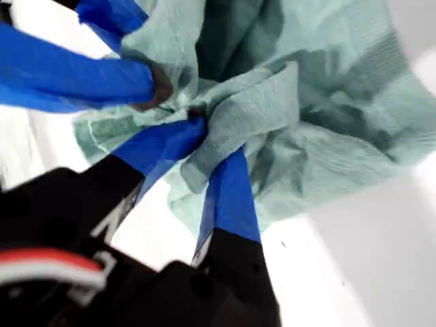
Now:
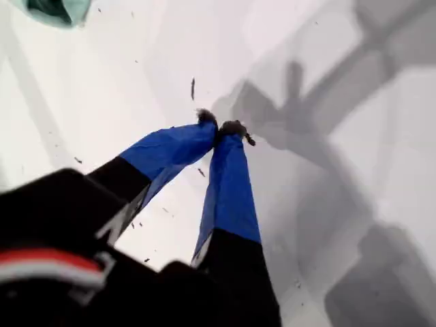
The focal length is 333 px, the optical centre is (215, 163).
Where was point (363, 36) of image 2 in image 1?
out of view
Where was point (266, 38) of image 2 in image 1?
out of view
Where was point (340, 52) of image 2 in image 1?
out of view
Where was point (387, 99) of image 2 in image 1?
out of view
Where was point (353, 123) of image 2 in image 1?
out of view
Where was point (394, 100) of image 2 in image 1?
out of view
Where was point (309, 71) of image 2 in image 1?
out of view
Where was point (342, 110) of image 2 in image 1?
out of view
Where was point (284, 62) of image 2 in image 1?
out of view
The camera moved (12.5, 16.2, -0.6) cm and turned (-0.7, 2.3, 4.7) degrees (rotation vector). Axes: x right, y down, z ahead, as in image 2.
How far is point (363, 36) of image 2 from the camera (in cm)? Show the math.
Match in image 1: out of view, so can't triangulate
Estimated depth ~ 12.7 cm
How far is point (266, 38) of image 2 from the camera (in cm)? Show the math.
Match in image 1: out of view, so can't triangulate
Estimated depth ~ 15.1 cm
